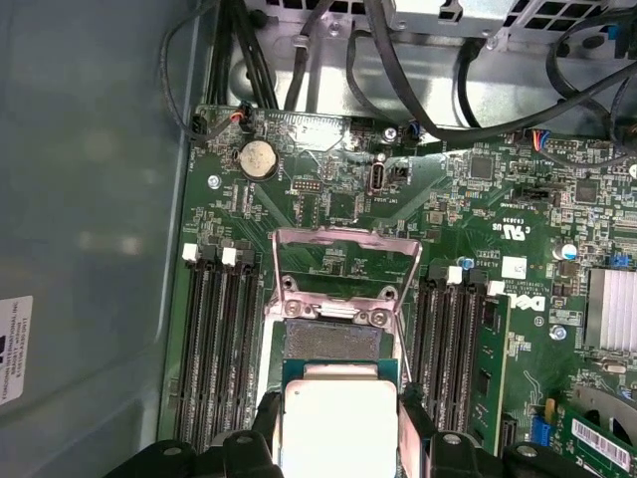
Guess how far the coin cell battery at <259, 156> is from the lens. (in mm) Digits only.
217

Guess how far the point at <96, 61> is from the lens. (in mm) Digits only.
138

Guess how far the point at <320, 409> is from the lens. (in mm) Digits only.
147

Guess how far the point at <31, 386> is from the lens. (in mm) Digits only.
121

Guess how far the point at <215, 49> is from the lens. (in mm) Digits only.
241

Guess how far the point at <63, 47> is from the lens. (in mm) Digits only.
121

